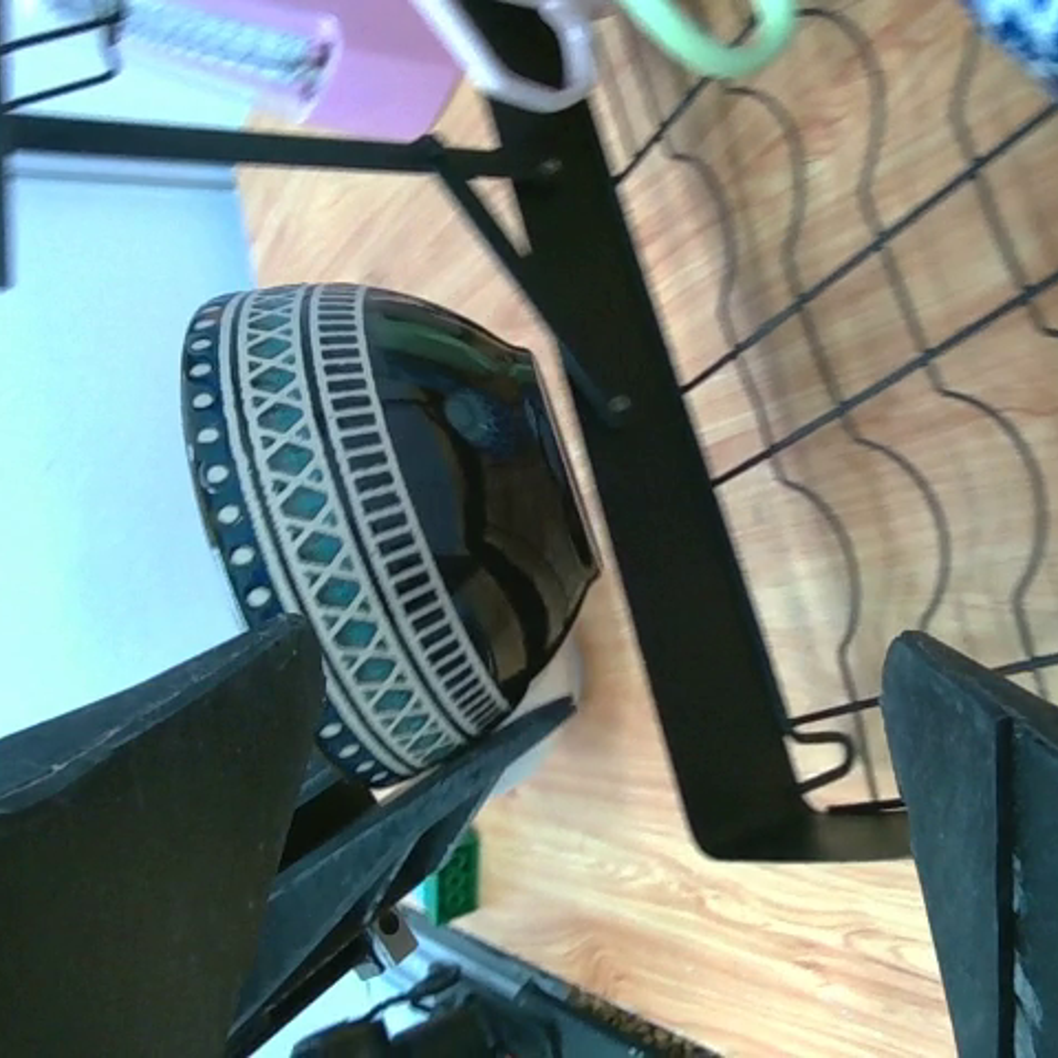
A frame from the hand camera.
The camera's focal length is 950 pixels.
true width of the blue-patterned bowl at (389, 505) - 6.9 cm
